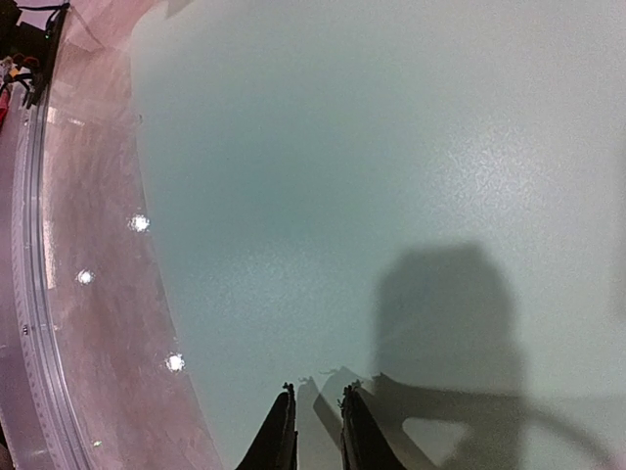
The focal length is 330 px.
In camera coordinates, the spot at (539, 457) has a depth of 2.6 inches.
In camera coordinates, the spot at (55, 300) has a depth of 8.1 inches.
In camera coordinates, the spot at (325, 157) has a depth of 4.3 inches.
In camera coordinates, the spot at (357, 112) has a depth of 4.1 inches.
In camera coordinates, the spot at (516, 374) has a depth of 3.0 inches.
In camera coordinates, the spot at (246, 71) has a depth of 5.1 inches.
